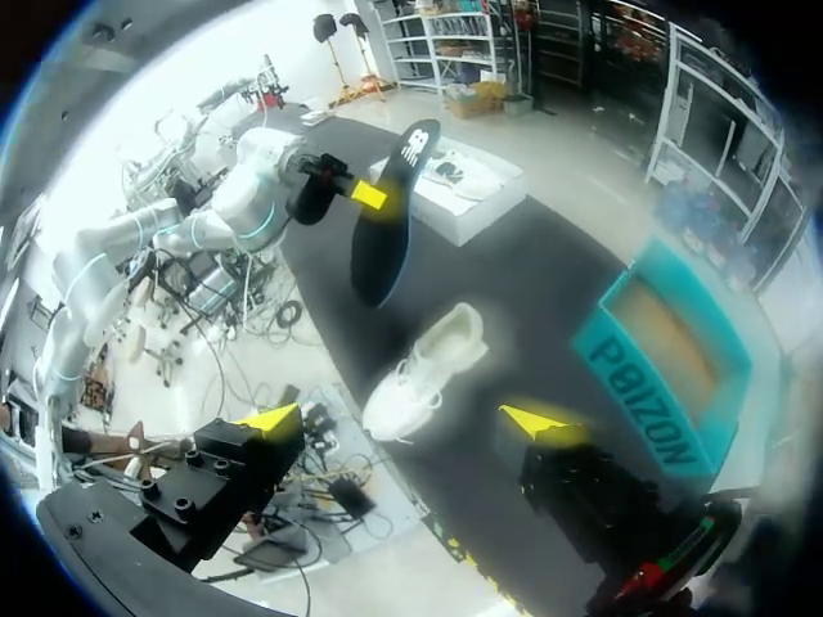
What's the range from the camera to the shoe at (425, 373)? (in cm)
40.7 cm.
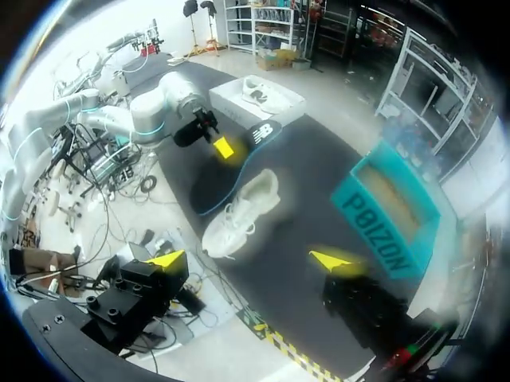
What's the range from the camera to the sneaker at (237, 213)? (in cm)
40.7 cm.
